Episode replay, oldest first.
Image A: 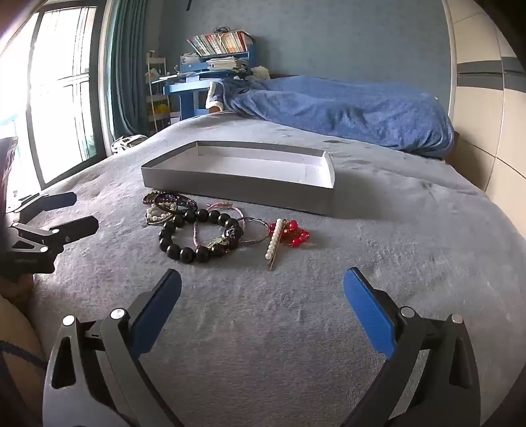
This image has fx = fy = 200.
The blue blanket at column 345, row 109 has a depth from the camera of 86.4 cm.
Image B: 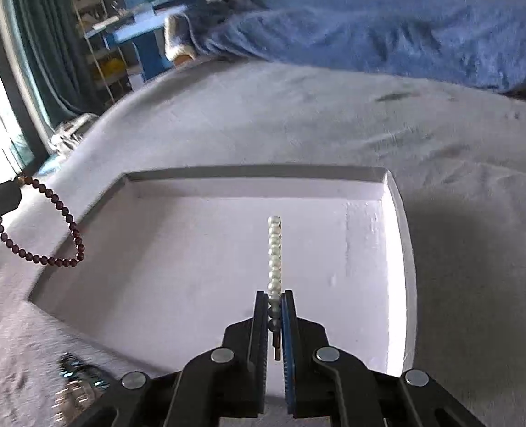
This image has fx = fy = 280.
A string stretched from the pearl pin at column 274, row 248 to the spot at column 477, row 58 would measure 83.3 cm.
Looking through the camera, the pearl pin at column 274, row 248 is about 13.3 cm away.
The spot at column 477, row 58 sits 52.1 cm from the camera.
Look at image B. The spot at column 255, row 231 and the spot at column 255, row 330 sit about 15.7 cm from each other.
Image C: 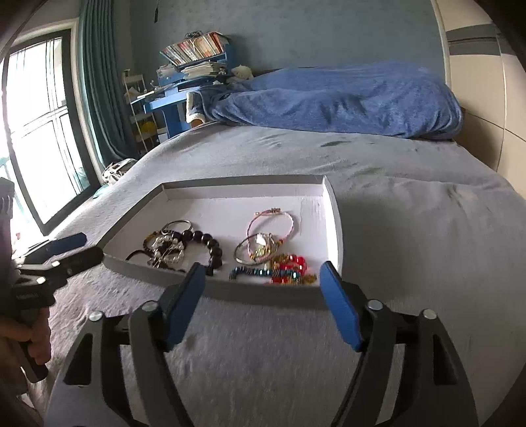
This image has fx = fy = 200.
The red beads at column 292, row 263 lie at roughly 19.7 cm from the camera.
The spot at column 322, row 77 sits 86.2 cm from the camera.
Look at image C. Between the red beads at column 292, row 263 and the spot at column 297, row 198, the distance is 13.1 cm.
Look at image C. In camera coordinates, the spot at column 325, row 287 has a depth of 9.9 cm.
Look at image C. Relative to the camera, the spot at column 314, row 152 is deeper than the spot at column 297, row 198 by 18.3 cm.
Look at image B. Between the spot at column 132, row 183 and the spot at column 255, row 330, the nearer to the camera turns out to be the spot at column 255, row 330.
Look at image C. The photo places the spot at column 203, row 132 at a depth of 81.7 cm.
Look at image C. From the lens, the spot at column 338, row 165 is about 41.0 cm away.
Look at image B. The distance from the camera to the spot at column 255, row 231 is 24.6 cm.
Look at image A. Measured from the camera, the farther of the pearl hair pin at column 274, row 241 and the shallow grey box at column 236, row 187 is the shallow grey box.
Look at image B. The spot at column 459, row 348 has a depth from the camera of 13.6 cm.
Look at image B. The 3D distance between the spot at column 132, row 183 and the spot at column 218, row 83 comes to 47.0 cm.
